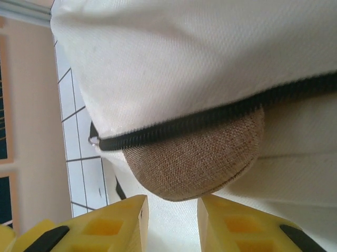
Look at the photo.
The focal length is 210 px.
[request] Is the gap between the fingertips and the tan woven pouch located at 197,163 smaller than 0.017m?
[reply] nope
